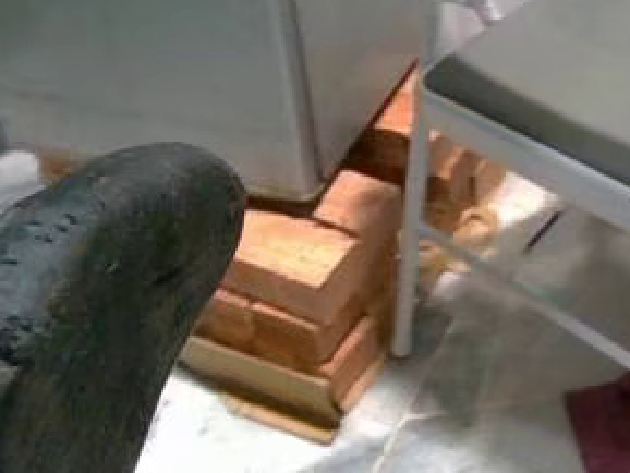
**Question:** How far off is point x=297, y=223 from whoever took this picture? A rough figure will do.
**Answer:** Maybe 101 centimeters.

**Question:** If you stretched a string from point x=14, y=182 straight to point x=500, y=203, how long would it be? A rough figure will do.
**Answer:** I'd say 80 centimeters.

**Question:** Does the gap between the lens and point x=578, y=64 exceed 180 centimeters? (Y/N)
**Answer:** N

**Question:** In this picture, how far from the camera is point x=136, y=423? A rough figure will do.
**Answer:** Somewhere near 9 centimeters.

